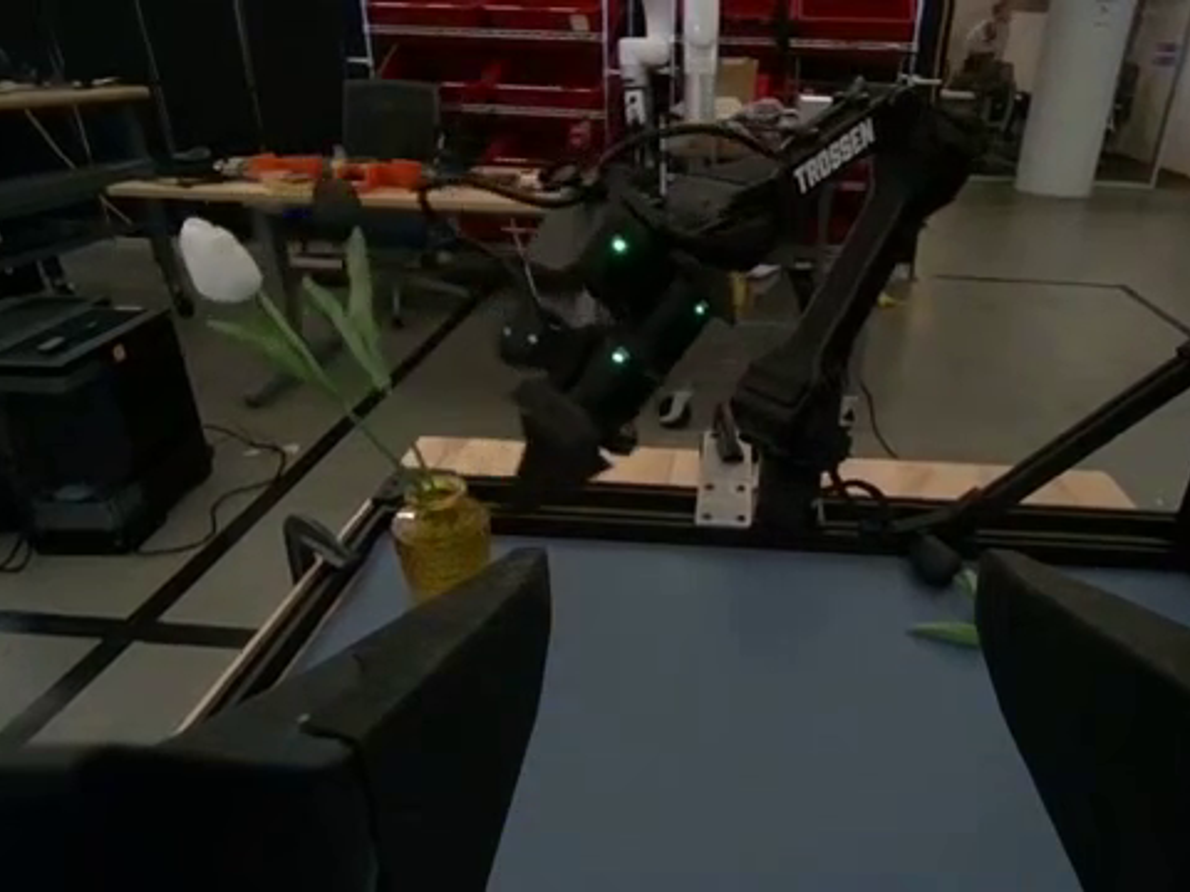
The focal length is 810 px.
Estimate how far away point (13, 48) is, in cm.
348.7
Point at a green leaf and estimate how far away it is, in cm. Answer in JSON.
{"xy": [955, 633], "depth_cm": 61.7}
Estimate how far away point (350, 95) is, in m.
3.364
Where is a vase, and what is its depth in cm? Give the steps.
Location: (442, 519)
Edge pixels: (397, 546), (486, 517)
Apparent size = √((486 − 397)² + (546 − 517)²) = 94 px
Real size ≈ 6.7 cm
Distance = focal length × real size / apparent size = 810 × 6.7 / 94 = 57.7 cm
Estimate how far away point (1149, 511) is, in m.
0.751
